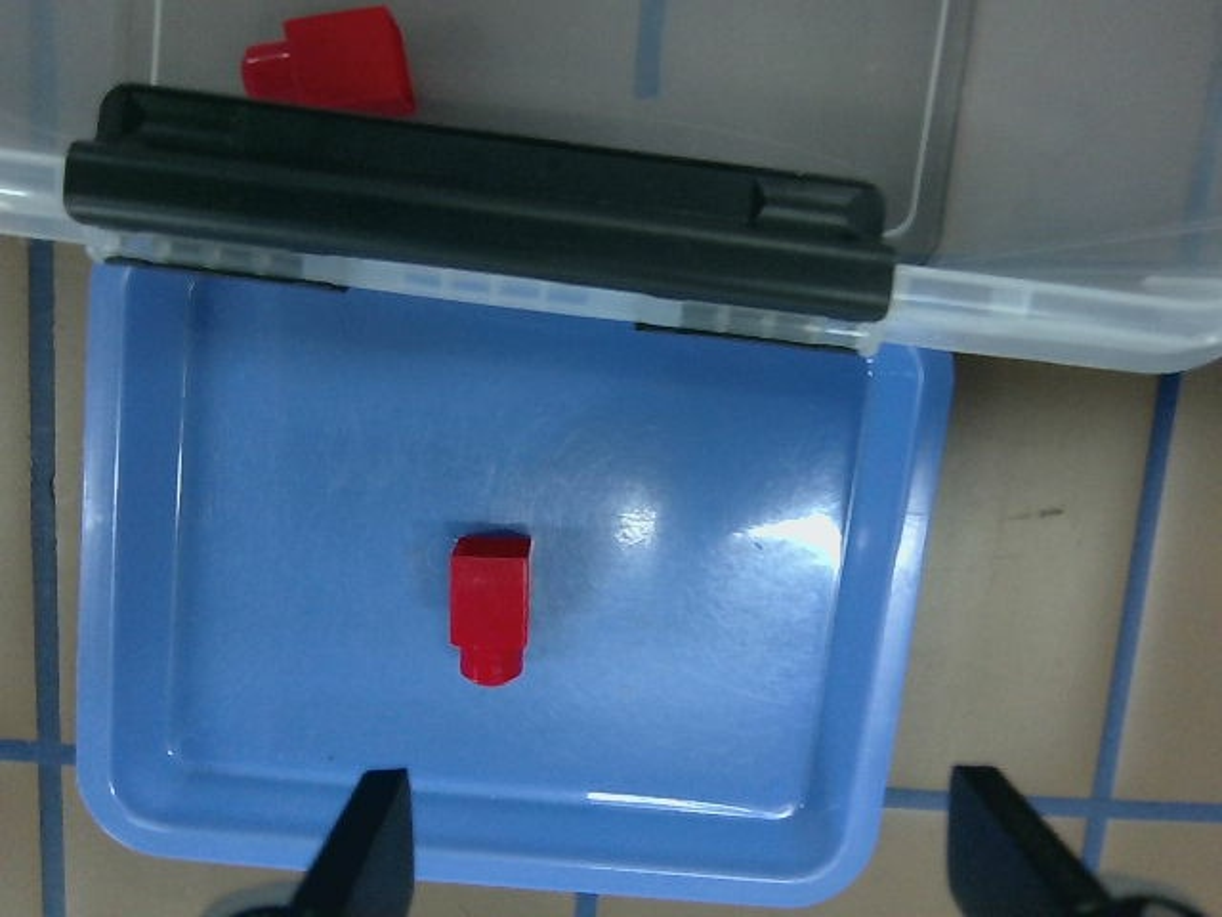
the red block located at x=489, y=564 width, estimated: 0.03 m
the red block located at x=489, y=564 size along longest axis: 0.06 m
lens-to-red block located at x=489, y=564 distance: 0.35 m
